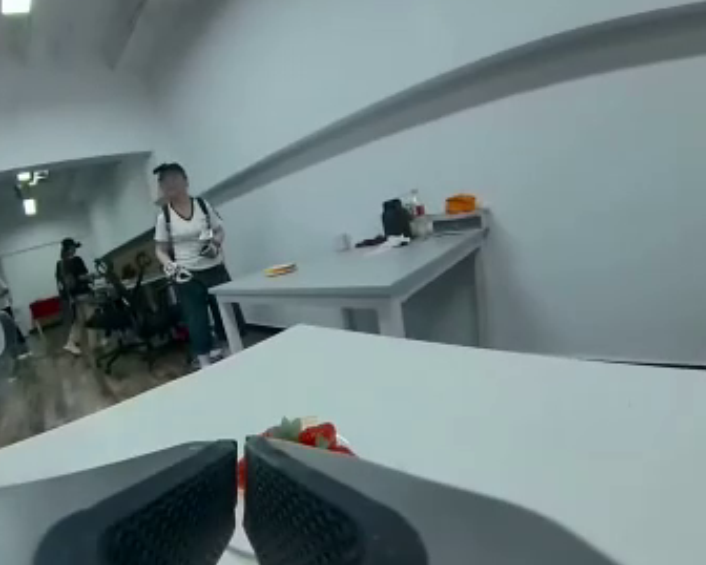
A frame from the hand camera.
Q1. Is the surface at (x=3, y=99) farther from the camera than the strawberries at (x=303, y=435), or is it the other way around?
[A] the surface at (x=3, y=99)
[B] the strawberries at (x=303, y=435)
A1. [A]

